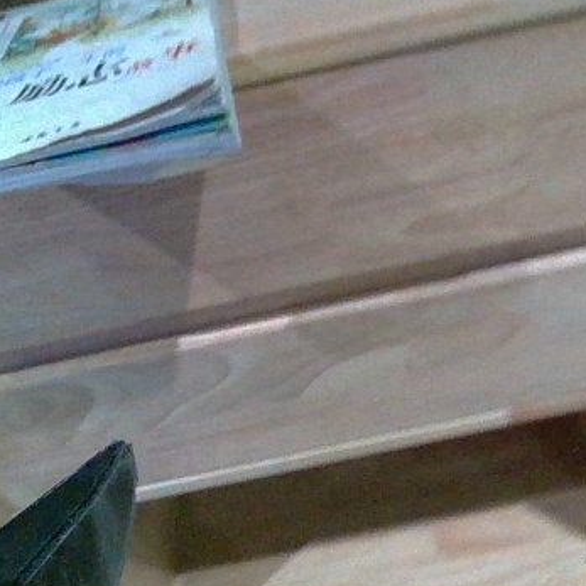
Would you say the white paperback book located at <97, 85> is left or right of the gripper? Left.
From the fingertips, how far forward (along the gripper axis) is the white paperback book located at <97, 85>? 24.1 cm.
